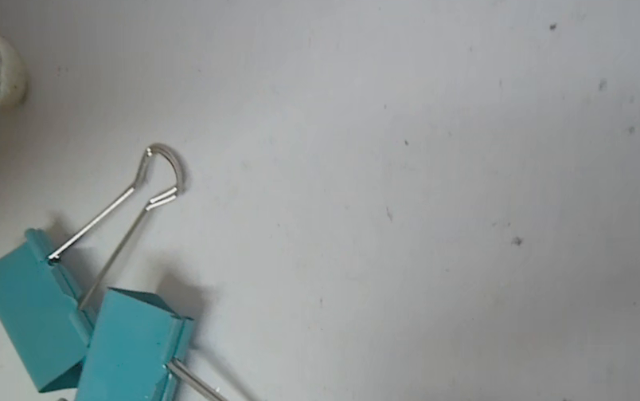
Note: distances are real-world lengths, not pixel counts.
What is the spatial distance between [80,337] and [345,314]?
3.32 inches

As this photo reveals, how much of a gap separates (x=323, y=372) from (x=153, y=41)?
11.5cm

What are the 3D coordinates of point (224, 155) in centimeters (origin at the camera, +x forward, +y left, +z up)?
(16.6, 2.8, 1.1)

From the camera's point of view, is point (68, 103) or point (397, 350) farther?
point (68, 103)

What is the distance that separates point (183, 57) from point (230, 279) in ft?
0.22

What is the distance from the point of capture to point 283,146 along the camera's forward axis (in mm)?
158

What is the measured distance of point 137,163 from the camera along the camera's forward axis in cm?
17.9

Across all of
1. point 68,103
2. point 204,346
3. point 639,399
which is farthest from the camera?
point 68,103

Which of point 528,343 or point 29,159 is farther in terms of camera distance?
point 29,159

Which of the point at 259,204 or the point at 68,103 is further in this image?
the point at 68,103

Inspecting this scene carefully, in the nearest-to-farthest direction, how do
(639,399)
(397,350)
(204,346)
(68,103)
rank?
1. (639,399)
2. (397,350)
3. (204,346)
4. (68,103)

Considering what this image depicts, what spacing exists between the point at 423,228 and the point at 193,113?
8.1cm

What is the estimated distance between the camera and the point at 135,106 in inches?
7.24

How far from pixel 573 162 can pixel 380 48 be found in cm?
5.6

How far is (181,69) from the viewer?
0.586 feet

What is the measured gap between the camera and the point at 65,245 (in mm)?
179

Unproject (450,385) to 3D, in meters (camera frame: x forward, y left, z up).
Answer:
(0.125, -0.032, -0.042)

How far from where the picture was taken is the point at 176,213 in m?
0.17

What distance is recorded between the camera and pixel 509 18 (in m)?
0.14

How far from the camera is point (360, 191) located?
0.477 ft

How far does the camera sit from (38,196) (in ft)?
0.64

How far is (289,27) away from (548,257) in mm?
93

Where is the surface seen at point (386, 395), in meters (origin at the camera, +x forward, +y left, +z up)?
(0.131, -0.017, -0.047)
